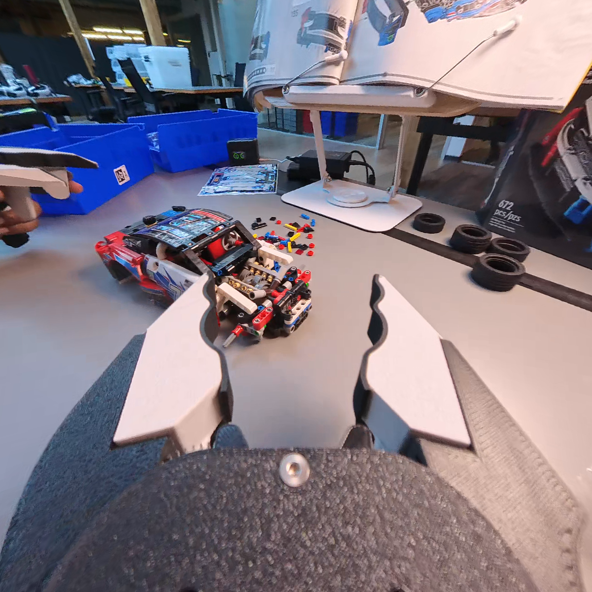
The surface at (21, 256) and the surface at (2, 335) are 17.3 cm apart.
Out of the surface at (21, 256) and the surface at (247, 242), closest to the camera is the surface at (247, 242).
The distance between the lens and the surface at (365, 106) is 32.9 cm.
A straight line from the surface at (590, 339) to the surface at (247, 242) would be 32.7 cm long.
The estimated depth of the surface at (2, 335) from the camera is 23.7 cm.
Relative to the camera, the surface at (590, 339) sits at a depth of 21.9 cm.
Comparing the surface at (52, 363) and the surface at (484, 527), the more distant object is the surface at (52, 363).
